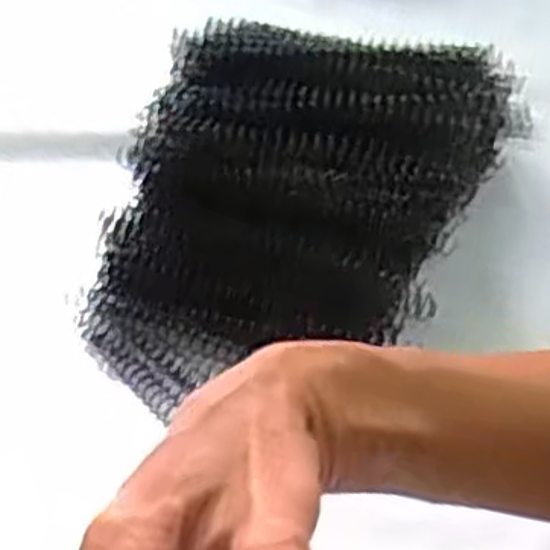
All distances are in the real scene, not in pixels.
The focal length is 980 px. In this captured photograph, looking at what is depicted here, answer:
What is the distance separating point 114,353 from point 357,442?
19.7 cm

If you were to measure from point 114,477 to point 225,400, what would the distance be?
0.17 meters

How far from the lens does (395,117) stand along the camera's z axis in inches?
18.46

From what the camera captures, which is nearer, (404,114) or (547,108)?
(404,114)

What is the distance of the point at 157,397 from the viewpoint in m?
0.45

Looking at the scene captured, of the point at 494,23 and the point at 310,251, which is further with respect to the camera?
the point at 494,23

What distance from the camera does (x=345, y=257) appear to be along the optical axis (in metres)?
0.45

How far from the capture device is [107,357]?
0.47 meters

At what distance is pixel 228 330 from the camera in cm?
46.9

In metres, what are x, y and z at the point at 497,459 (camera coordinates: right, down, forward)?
(0.072, 0.060, 0.322)

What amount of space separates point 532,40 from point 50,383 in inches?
20.67

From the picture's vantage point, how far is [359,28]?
0.82m

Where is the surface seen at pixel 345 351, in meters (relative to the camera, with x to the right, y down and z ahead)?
(0.022, 0.024, 0.308)

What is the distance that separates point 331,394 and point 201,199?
19.4 centimetres

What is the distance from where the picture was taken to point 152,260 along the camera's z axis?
1.590 ft

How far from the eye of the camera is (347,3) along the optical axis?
807 mm

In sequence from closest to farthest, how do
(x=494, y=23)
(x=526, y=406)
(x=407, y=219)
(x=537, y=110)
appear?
(x=526, y=406), (x=407, y=219), (x=537, y=110), (x=494, y=23)

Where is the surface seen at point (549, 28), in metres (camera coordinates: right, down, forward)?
(0.226, -0.203, 0.796)

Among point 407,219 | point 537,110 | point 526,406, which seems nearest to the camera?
point 526,406

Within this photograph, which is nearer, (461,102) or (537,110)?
(461,102)

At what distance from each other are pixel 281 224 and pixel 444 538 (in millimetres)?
159

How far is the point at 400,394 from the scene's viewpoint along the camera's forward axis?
307mm

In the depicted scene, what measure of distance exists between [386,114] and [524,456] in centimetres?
20.2
